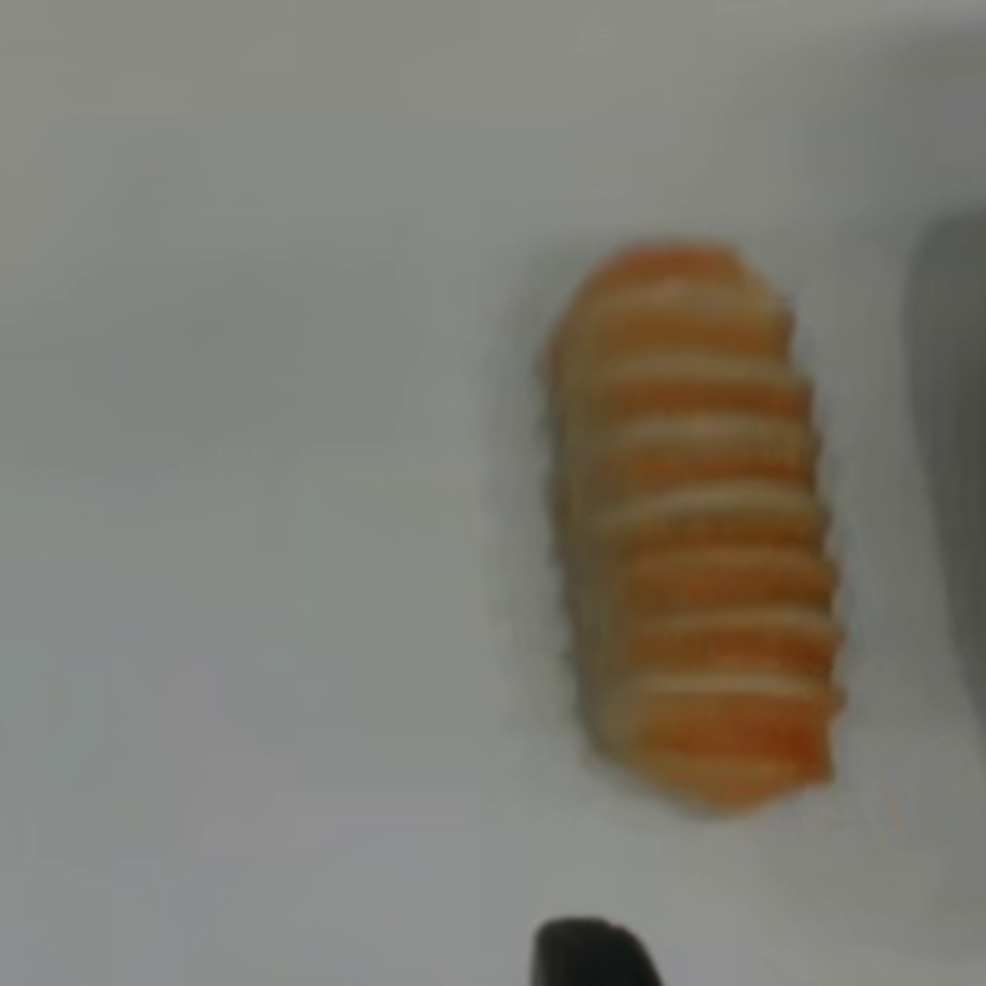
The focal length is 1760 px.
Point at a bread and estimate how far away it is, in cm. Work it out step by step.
Location: (702, 579)
Opposite edges: (657, 244), (729, 809)
Size in pixels = sqrt((729 - 657)**2 + (809 - 244)**2) = 570 px
True size ~ 14.9 cm
Depth = focal length * true size / size in pixels = 1760 * 14.9 / 570 = 46.0 cm
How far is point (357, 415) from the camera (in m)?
0.47
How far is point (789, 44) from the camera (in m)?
0.52
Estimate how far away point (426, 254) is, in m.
0.49
